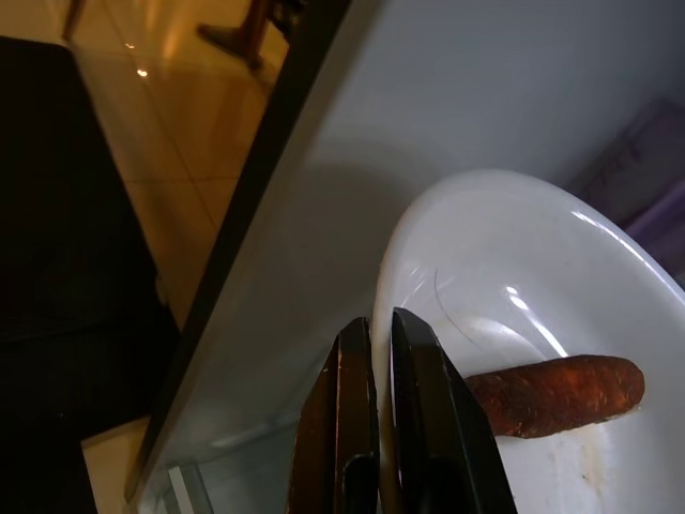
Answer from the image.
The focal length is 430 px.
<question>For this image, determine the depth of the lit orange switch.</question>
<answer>I can't tell, because I don't see any lit orange switch.</answer>
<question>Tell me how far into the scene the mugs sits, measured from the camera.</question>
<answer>No mugs in view, so I can't say.</answer>
